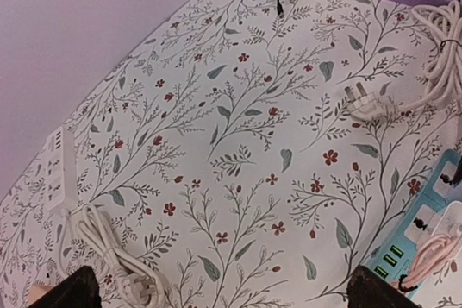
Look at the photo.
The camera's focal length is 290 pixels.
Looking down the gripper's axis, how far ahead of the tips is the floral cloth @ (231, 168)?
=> Estimated 9.2 in.
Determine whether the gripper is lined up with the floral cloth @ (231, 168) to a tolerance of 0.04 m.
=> No.
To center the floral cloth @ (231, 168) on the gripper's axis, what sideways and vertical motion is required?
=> Go 0.4 in right and 3.6 in down.
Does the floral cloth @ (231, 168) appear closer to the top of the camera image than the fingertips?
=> Yes.
